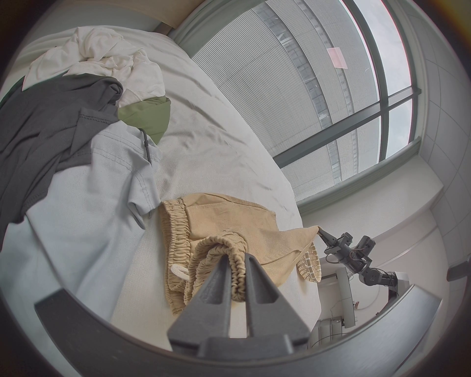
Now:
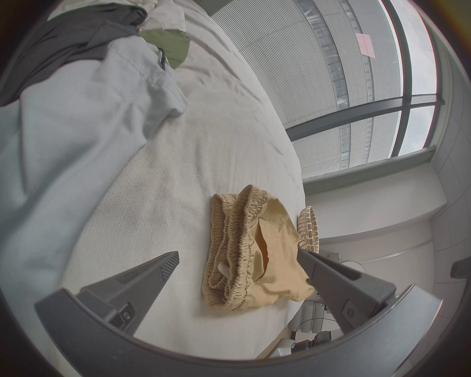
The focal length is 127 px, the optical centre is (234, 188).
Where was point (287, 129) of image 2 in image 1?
[276, 156]
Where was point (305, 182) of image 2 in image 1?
[300, 205]
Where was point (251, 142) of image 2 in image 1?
[238, 192]
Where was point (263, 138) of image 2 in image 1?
[250, 181]
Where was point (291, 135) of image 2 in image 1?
[280, 162]
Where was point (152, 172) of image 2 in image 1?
[154, 254]
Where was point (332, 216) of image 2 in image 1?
[334, 231]
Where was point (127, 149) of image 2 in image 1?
[132, 242]
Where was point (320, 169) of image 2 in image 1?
[314, 188]
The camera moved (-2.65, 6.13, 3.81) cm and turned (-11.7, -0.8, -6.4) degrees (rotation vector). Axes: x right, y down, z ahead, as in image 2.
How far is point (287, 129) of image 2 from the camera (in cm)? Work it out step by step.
In image 1: (276, 156)
Lens distortion: too large to triangulate
Depth ≈ 132.4 cm
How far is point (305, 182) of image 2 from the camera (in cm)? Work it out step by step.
In image 1: (300, 205)
Lens distortion: too large to triangulate
Depth ≈ 172.0 cm
